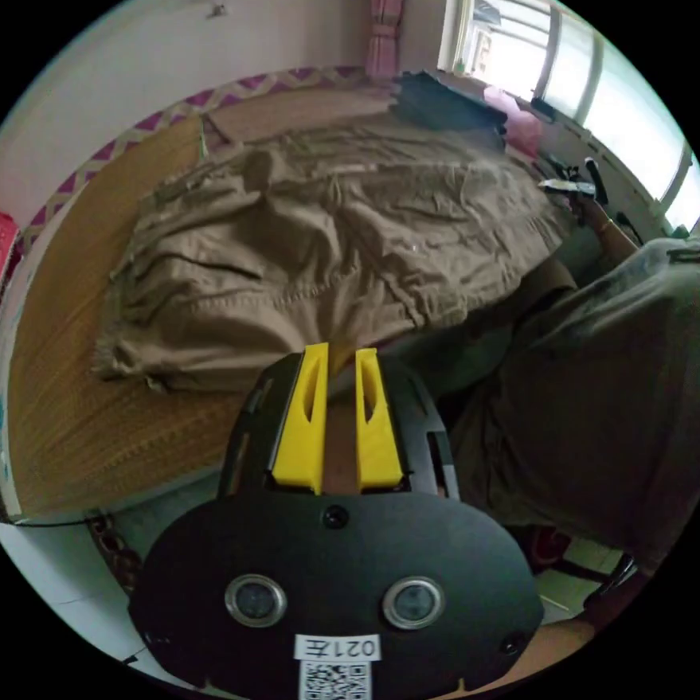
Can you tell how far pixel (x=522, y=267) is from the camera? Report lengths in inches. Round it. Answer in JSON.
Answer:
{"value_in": 12}
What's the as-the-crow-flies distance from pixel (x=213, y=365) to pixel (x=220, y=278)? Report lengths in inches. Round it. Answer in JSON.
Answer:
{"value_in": 4}
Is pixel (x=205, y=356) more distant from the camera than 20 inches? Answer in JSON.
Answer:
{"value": false}
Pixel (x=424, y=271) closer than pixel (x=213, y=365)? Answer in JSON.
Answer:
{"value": false}
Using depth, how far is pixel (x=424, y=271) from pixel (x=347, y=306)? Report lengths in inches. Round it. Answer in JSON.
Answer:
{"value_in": 4}
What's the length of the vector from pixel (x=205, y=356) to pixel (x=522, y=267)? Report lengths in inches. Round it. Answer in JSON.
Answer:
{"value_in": 19}
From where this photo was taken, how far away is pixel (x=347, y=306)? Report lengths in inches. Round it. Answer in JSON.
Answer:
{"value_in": 9}
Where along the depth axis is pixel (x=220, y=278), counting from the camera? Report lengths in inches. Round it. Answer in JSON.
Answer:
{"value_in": 8}
